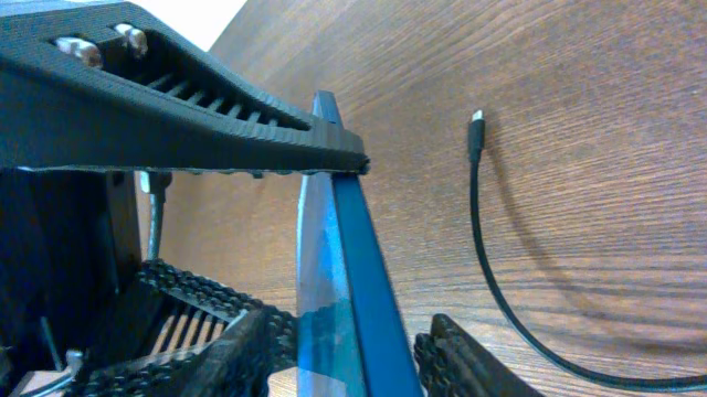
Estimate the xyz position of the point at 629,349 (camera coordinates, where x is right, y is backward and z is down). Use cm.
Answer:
(12.0, -15.3, 6.6)

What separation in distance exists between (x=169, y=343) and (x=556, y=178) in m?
0.190

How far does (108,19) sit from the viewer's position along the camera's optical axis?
79 millimetres

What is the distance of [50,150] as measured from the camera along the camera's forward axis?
0.060 meters

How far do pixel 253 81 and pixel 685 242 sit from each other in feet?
1.451

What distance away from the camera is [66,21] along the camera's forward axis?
0.068 m

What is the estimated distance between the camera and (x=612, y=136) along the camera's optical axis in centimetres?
16.5

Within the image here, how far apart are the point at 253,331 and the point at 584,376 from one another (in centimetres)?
15.6

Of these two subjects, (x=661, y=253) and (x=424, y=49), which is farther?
(x=424, y=49)

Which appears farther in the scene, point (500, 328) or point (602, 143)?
point (500, 328)

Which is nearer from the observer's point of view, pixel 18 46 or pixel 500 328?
pixel 18 46

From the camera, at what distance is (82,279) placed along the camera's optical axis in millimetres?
121

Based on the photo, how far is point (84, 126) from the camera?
0.060 meters

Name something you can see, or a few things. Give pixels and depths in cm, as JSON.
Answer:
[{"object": "phone", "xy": [348, 254], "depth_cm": 7.5}]

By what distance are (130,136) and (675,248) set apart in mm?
193

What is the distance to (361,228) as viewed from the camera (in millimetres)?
80

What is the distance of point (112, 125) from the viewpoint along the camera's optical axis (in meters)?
0.061

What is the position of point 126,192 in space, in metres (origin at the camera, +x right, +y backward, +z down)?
(-0.081, -0.129, -0.002)
